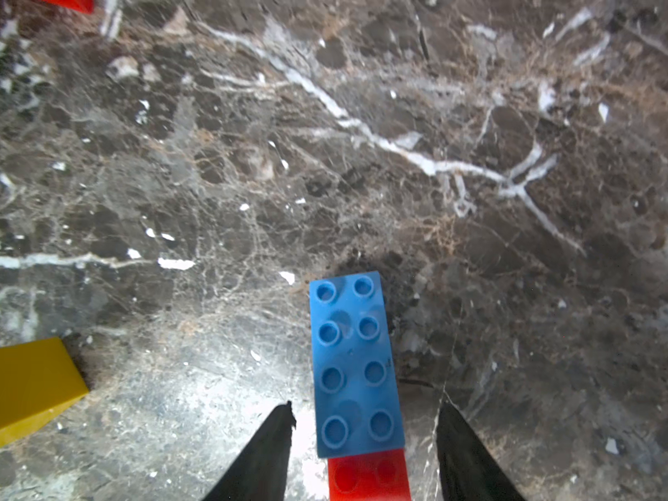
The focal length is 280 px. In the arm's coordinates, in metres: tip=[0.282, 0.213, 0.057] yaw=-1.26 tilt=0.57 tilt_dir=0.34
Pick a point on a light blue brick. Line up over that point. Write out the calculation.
Light blue brick: at (358, 411)
Spot straight below the gripper: (363, 409)
Offset right in the image: about -0.002 m
Offset up in the image: about 0.000 m
Image right, in the arm's axes = (cos(yaw), sin(yaw)) = (cos(-1.26), sin(-1.26)) = (0.306, -0.952)
Image up, in the arm's axes = (-sin(yaw), cos(yaw)) = (0.952, 0.306)
Move = offset right * image right + offset up * image up = -0.002 * (0.306, -0.952) + 0.000 * (0.952, 0.306) = (-0.001, 0.002) m
Target = tip + move = (0.282, 0.213) + (-0.001, 0.002) = (0.281, 0.215) m
Length of the move = sqrt((-0.001)^2 + 0.002^2) = 0.002 m
Already lined up (within 0.02 m)? 0.002 < 0.02, so yes
